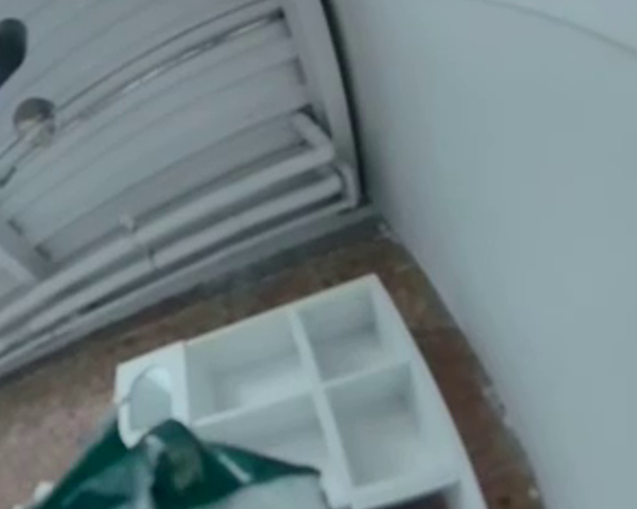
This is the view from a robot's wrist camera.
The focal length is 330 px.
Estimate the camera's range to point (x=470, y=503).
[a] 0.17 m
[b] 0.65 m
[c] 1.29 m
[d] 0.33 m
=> b
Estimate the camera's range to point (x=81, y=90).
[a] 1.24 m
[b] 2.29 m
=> a
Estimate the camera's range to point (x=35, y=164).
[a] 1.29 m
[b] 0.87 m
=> a
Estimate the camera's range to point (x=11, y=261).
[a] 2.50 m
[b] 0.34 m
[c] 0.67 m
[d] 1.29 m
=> d
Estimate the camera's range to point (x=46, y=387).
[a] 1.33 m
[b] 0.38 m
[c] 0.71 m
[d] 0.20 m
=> a
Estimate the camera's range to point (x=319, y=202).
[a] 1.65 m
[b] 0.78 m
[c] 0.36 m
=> a
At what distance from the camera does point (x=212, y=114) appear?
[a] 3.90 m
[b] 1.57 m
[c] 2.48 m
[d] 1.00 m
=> b
